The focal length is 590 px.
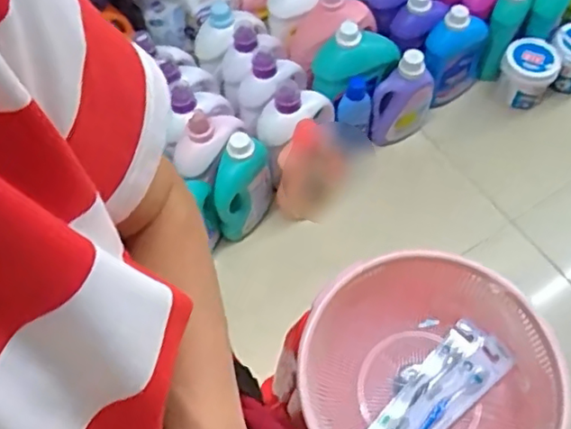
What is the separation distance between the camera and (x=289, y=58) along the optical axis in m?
1.518

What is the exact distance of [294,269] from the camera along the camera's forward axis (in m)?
1.387

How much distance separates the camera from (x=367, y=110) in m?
1.499

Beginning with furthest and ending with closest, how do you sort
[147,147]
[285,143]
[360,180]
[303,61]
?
[360,180], [303,61], [285,143], [147,147]

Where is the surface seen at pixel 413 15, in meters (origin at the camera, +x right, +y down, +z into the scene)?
(0.339, -0.524, 1.529)

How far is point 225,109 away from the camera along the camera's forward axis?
145.2 cm

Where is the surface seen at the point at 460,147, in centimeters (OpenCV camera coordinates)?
(49.1, -18.9, 163.6)

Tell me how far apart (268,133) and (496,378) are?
30.74 inches

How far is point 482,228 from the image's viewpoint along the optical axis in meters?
1.568

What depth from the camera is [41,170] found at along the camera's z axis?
0.209 m

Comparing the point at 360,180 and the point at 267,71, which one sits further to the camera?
the point at 360,180

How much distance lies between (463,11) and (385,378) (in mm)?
988

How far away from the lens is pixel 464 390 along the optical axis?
782 millimetres

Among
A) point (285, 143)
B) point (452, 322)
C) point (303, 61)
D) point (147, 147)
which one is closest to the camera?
point (147, 147)

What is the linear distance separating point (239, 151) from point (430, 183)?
0.623 m

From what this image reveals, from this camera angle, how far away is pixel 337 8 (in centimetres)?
145.9

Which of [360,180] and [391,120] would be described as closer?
[391,120]

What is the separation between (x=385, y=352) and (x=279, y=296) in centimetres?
55.2

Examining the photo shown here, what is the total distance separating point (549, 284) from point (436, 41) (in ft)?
2.219

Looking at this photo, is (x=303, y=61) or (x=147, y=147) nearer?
(x=147, y=147)

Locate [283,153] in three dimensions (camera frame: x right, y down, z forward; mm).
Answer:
(-4, -137, 1325)

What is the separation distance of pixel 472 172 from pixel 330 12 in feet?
1.880

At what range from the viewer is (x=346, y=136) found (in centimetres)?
155.9
